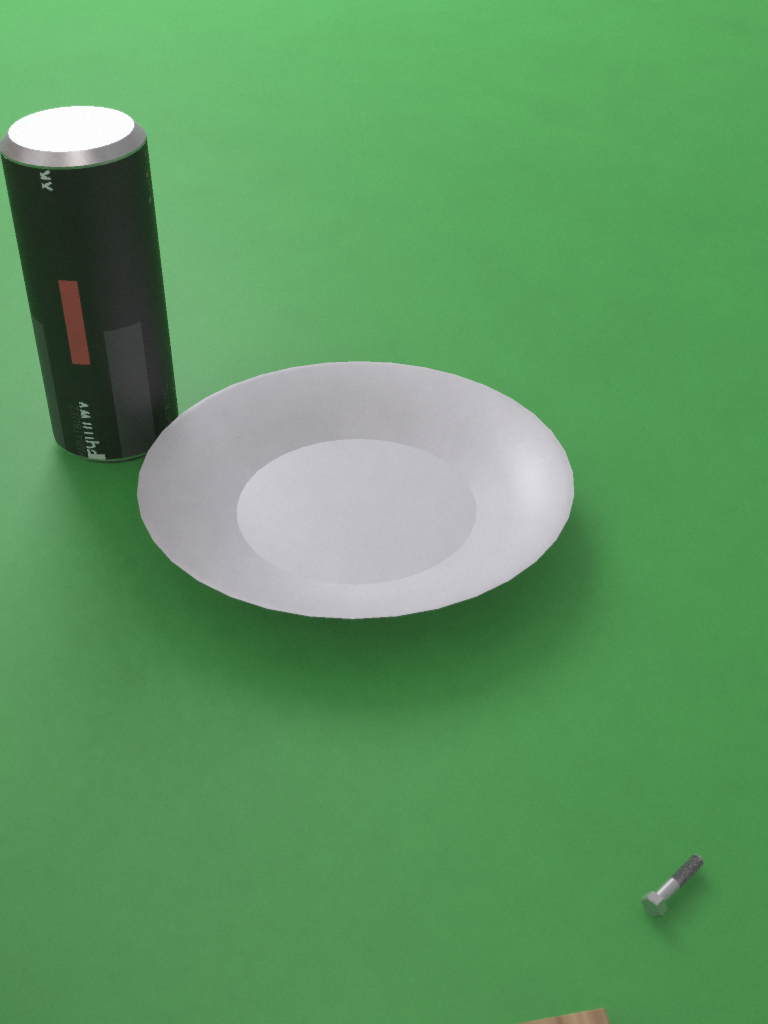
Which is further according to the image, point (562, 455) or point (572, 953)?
point (562, 455)

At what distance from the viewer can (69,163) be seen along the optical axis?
0.44m

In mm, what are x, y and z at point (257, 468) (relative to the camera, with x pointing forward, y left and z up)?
(515, 52, 18)

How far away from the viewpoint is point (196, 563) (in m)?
0.45

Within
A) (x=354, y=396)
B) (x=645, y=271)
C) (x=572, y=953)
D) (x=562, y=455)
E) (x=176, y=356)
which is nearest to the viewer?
(x=572, y=953)

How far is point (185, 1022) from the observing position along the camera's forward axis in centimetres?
32.6

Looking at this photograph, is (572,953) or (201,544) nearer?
(572,953)

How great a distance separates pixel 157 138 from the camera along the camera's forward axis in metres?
0.81

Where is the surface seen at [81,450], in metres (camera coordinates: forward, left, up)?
(0.518, 0.124, 0.025)

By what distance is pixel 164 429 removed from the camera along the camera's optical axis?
0.51 m

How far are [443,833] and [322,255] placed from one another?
387 millimetres

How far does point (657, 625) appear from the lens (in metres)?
0.45

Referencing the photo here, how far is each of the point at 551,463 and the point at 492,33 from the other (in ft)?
2.00

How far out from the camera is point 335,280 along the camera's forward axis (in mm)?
656

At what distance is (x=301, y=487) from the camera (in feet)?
1.66

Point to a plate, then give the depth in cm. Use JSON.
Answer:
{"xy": [355, 489], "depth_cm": 50.4}

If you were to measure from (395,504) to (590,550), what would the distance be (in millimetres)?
78

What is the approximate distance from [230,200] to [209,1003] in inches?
20.15
